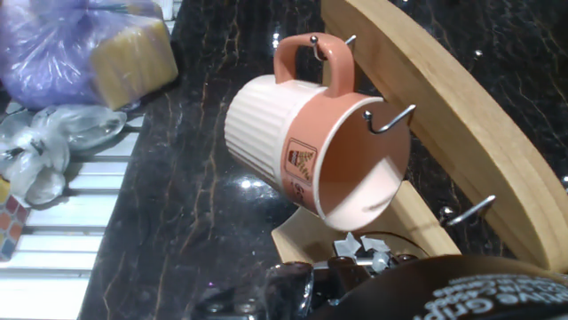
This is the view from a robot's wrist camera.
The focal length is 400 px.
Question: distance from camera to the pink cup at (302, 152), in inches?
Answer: 8.8 in

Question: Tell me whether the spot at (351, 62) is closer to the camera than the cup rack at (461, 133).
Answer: No

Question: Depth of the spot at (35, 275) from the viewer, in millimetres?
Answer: 364 mm

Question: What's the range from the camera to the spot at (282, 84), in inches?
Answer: 10.6 in

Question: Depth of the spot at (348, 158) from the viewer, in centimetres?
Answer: 29.1 cm

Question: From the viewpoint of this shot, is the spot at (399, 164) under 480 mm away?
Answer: Yes

